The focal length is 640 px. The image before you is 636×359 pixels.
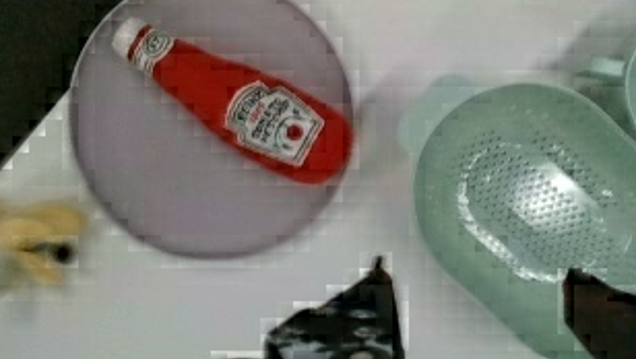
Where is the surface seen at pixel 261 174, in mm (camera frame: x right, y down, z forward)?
(-51, -5, 581)

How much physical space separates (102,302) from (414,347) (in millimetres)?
283

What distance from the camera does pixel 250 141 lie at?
1.721ft

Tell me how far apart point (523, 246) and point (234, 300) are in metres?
0.264

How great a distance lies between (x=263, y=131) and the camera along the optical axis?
520 millimetres

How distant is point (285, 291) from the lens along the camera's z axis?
1.917ft

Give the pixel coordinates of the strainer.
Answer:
(558, 211)

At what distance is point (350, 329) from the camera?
12.2 centimetres

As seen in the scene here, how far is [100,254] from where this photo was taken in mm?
584

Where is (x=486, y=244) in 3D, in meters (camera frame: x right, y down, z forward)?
(0.149, 0.058, 0.555)

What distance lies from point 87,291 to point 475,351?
35.5 centimetres

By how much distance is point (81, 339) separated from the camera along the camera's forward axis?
22.93 inches

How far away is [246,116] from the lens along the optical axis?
1.711 ft

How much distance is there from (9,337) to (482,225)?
0.428 meters

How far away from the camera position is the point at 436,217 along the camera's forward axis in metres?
0.551
